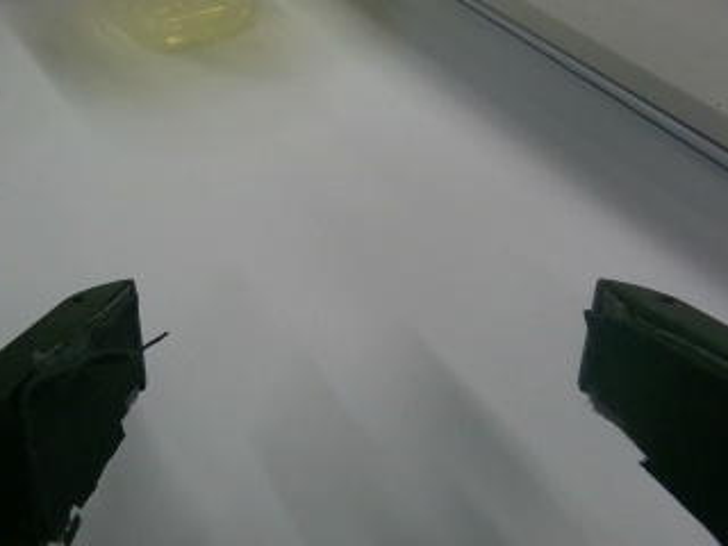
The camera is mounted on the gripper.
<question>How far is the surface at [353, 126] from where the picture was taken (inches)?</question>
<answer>7.4 in</answer>
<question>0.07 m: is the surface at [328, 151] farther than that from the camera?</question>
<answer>yes</answer>
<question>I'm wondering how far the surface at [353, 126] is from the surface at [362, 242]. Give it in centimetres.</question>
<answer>5.4 cm</answer>
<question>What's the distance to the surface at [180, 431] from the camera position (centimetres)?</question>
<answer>12.6 cm</answer>
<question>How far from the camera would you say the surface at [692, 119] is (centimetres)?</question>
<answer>18.3 cm</answer>
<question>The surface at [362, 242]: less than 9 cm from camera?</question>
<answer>no</answer>
